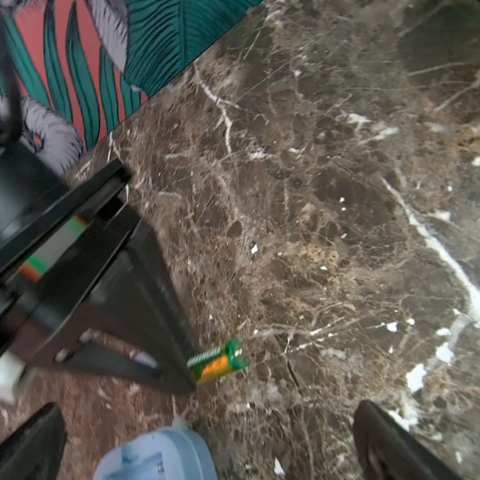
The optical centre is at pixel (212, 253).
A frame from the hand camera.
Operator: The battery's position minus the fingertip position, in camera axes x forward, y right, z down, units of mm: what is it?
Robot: (48, 5, 0)
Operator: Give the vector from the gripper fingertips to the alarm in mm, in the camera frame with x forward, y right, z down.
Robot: (104, -33, 90)
